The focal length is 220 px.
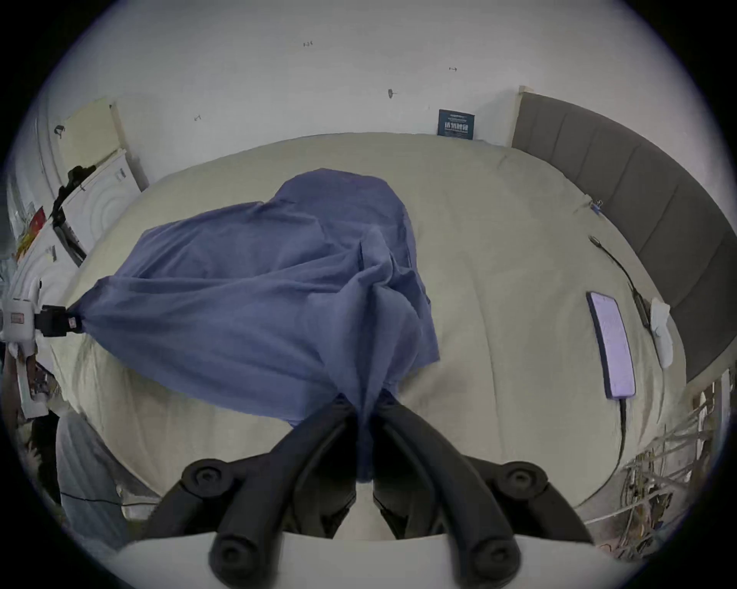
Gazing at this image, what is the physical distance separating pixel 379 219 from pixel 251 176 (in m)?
0.435

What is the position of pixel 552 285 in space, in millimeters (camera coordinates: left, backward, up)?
(-247, -224, 12)

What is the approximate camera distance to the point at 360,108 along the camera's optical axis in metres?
0.730

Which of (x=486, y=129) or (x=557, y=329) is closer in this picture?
(x=557, y=329)

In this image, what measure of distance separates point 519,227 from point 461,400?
295 millimetres

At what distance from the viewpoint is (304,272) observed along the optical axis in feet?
0.717

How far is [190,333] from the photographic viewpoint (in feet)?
0.617

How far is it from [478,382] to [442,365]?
0.122 ft

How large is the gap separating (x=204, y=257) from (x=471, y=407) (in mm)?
371

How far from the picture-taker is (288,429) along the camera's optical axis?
5.89 inches

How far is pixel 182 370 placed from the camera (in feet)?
0.533

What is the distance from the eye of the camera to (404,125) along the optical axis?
790 mm

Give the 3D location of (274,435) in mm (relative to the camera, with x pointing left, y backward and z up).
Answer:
(78, -147, -118)

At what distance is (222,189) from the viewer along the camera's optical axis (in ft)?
1.452

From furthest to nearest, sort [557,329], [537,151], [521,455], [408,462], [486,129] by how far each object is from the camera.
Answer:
[486,129], [537,151], [557,329], [521,455], [408,462]

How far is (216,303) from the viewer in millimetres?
210

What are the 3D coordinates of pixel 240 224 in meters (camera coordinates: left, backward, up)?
(0.198, -0.288, 0.108)

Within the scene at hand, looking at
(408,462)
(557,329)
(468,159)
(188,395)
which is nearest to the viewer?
(408,462)

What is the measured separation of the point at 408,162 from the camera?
460 mm

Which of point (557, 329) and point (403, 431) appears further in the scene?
point (557, 329)

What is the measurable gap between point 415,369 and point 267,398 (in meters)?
0.130

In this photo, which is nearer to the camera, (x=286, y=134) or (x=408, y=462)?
(x=408, y=462)

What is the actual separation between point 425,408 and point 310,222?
9.96 inches
